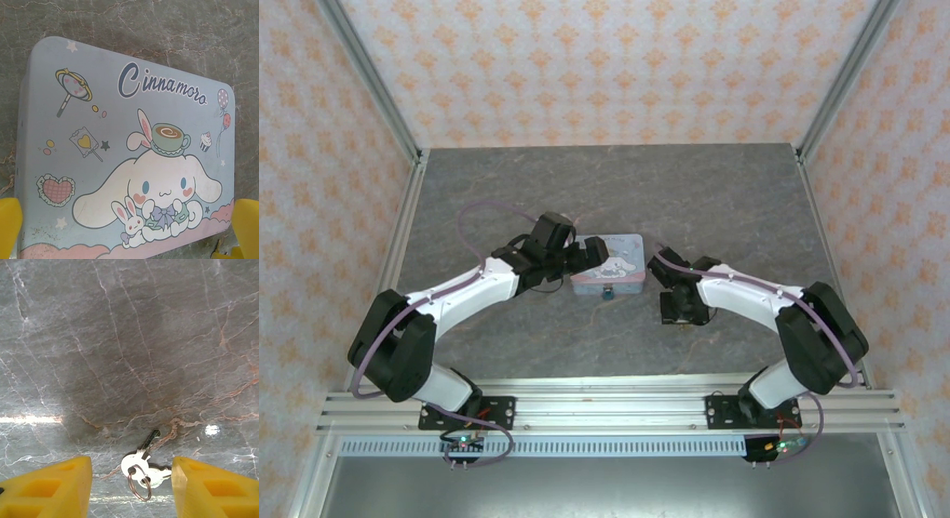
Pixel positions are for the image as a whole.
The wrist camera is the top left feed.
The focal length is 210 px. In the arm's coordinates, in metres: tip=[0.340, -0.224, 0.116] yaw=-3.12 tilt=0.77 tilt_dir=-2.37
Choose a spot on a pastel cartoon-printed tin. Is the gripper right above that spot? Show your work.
Pastel cartoon-printed tin: pixel (115, 102)
Going straight down, the gripper lands at: (96, 194)
Gap right in the picture ≈ 0.012 m
Gap up in the picture ≈ 0.053 m
Picture right, in the arm's axes = (cos(yaw), sin(yaw)) = (cos(-3.12), sin(-3.12)) = (-1.000, -0.022)
Picture up, in the arm's axes = (-sin(yaw), cos(yaw)) = (0.022, -1.000)
Move = gap right × picture right + gap up × picture up = 0.012 × (-1.000, -0.022) + 0.053 × (0.022, -1.000) = (-0.011, -0.053) m
Goal = tip + move = (0.340, -0.224) + (-0.011, -0.053) = (0.329, -0.277) m
Length of the move = √((-0.011)² + (-0.053)²) = 0.054 m
Lined up (within 0.02 m)? 0.054 ≥ 0.02, so no
